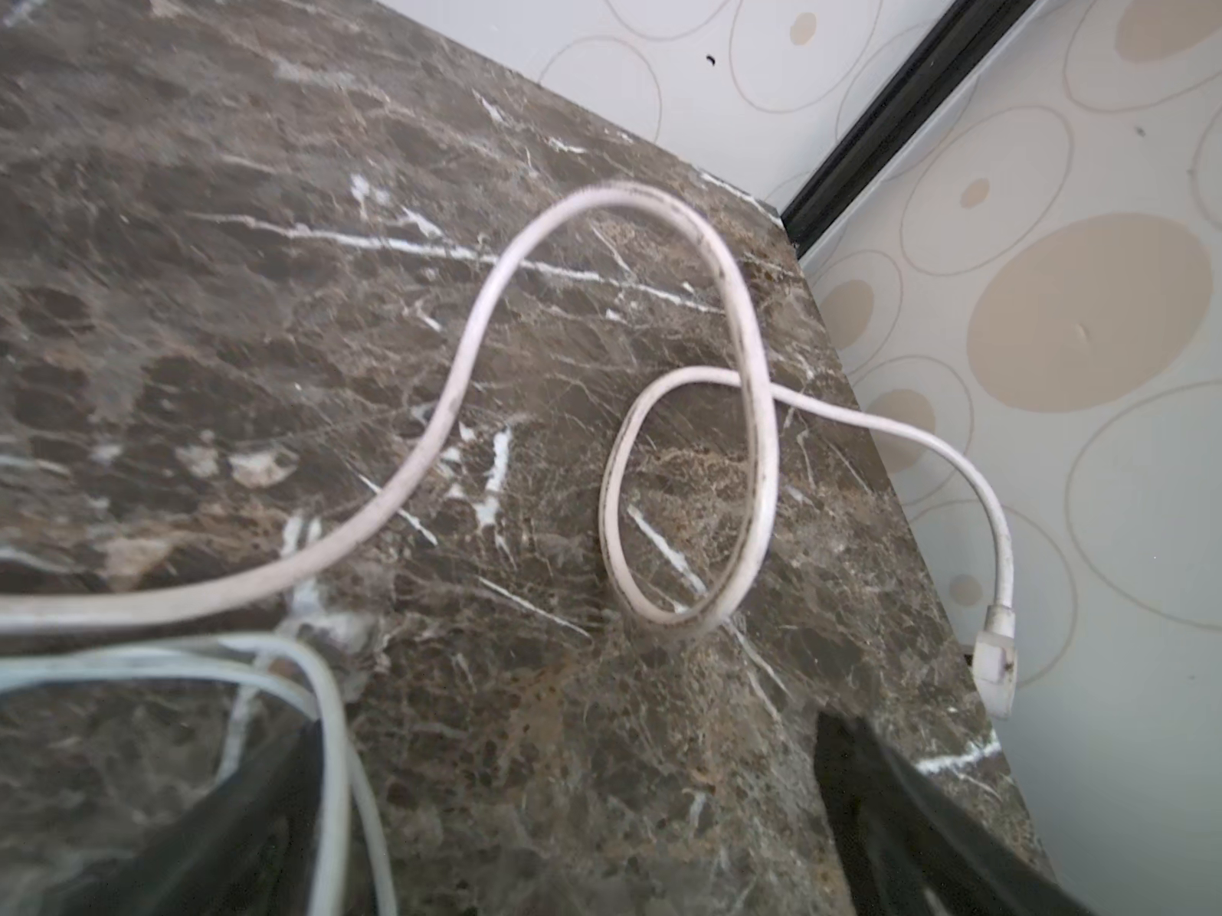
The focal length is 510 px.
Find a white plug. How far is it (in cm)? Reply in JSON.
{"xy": [994, 655], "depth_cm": 24.4}
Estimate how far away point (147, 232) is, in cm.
16.9
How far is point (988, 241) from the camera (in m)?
0.339
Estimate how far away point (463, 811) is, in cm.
12.8
